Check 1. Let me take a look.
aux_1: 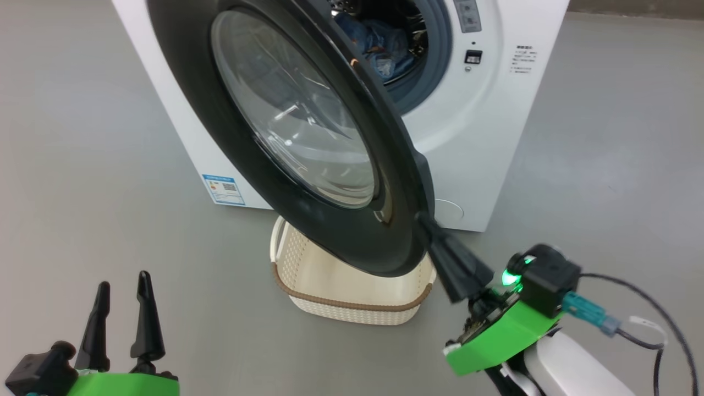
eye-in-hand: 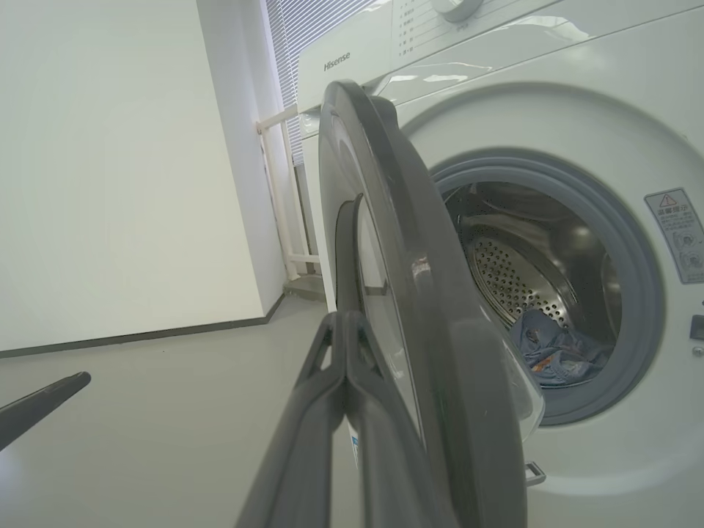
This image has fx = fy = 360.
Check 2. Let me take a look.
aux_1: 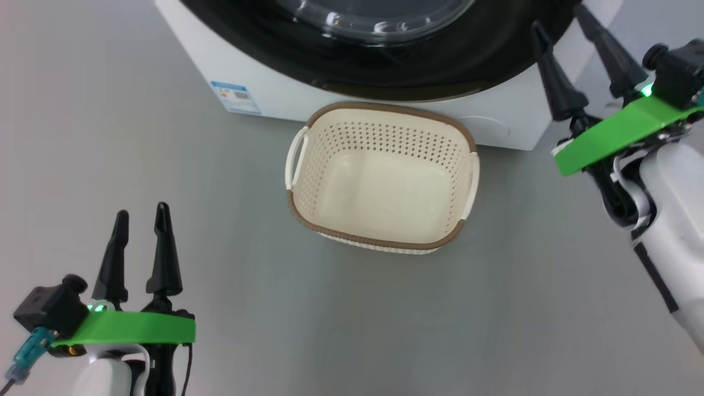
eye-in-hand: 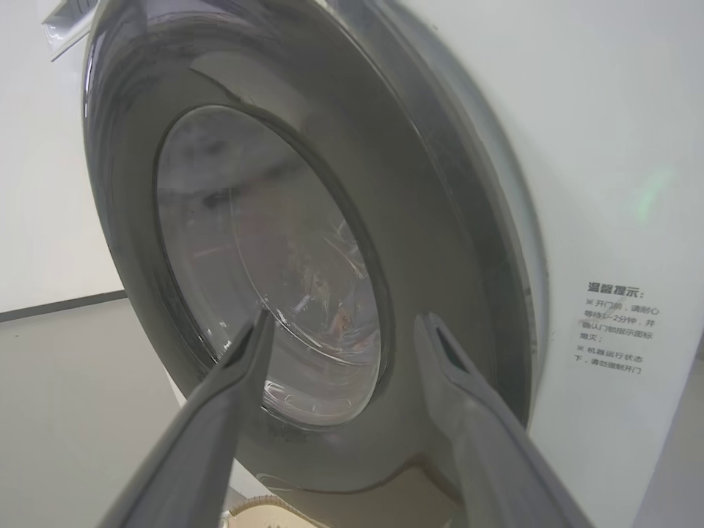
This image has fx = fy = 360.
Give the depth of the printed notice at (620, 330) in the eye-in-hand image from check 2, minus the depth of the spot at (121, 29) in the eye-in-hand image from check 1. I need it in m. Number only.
-1.19
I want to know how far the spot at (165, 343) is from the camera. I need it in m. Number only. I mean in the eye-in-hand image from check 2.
0.43
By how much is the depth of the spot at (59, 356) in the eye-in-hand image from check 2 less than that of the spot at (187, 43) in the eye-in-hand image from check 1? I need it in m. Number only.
0.31
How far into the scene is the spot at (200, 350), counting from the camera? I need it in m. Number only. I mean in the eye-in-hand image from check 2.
0.42
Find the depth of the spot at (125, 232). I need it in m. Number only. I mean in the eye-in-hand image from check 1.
1.61
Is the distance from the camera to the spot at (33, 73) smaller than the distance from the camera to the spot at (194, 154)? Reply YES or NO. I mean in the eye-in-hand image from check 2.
NO.
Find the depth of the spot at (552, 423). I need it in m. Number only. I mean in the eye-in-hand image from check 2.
0.21
